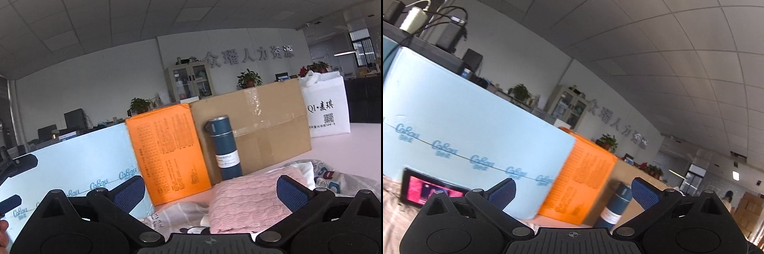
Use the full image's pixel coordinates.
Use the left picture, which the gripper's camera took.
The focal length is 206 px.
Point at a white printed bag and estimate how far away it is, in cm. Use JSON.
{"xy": [326, 107], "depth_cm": 74.3}
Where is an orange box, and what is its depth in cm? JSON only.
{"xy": [167, 154], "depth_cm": 60.0}
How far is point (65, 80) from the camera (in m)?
3.258
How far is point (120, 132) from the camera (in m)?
0.505
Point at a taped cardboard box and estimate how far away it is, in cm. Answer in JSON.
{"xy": [260, 127], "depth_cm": 66.7}
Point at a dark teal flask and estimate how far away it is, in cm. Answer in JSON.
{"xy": [225, 146], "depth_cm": 56.6}
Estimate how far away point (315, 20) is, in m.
4.617
